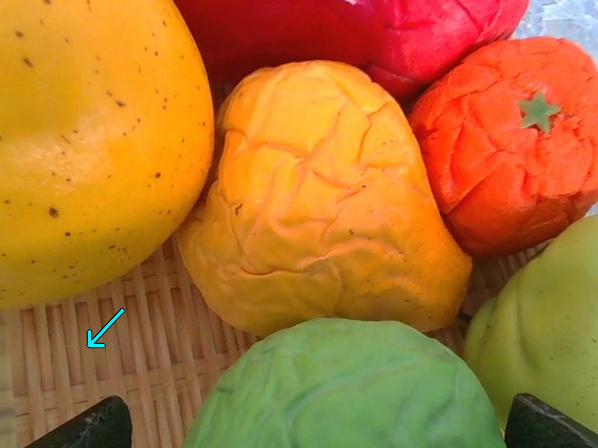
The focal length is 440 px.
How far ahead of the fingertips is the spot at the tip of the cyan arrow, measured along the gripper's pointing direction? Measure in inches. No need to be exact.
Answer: 1 inch
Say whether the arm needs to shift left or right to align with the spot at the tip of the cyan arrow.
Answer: left
